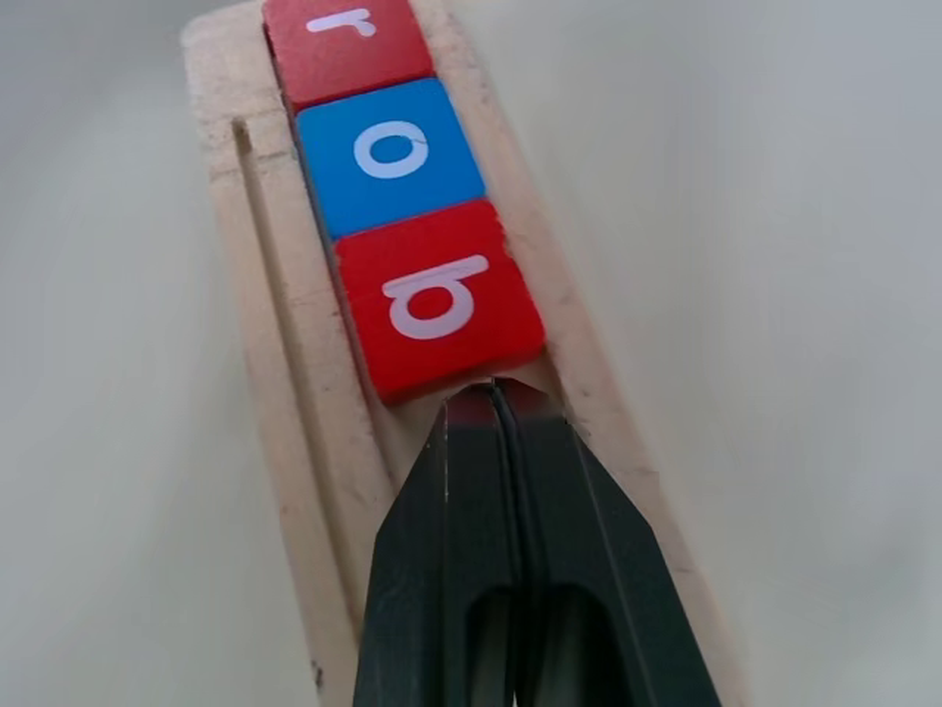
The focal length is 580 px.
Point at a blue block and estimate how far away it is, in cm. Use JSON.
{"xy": [387, 153], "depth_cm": 10.6}
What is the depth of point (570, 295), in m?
0.105
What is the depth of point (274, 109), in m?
0.117
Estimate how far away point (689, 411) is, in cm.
10.4
